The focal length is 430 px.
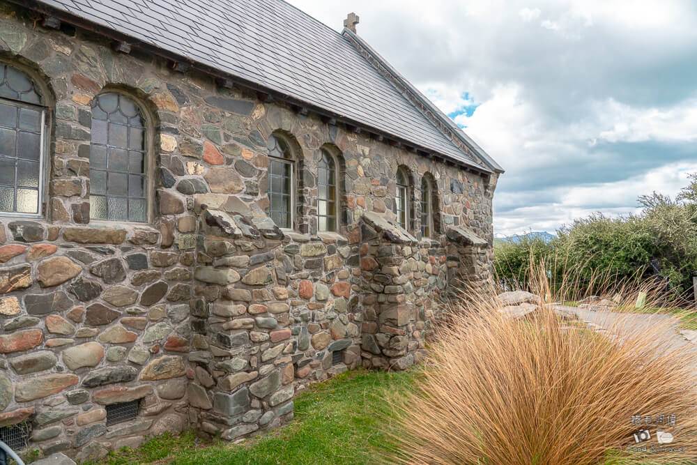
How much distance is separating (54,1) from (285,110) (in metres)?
3.07

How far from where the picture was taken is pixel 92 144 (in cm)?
457

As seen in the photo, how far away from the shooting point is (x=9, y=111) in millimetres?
4016

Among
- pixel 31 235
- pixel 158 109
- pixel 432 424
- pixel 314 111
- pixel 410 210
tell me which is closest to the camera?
pixel 432 424

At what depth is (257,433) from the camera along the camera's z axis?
16.4ft

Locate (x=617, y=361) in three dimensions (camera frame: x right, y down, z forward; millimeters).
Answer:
(2076, 993, 3285)

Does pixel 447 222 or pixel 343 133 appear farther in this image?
pixel 447 222

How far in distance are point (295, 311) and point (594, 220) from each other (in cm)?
1360

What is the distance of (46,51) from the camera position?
412 cm

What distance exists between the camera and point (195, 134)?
17.5 ft

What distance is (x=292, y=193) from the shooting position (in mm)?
6883

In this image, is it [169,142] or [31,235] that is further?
[169,142]

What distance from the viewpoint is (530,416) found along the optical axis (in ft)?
9.84

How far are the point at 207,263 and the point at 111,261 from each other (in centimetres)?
99

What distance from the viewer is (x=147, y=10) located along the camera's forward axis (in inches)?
221

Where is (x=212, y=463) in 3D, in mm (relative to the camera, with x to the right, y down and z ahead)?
(-1335, 2279, 4199)

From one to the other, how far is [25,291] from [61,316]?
1.31ft

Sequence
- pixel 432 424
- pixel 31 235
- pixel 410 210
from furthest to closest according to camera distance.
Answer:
pixel 410 210
pixel 31 235
pixel 432 424

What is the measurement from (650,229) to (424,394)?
13.4 m

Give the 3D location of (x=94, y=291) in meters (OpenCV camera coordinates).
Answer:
(-2.62, 0.60, 4.39)

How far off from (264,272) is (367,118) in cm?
423

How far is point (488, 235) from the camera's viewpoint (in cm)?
1280

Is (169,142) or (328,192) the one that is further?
(328,192)
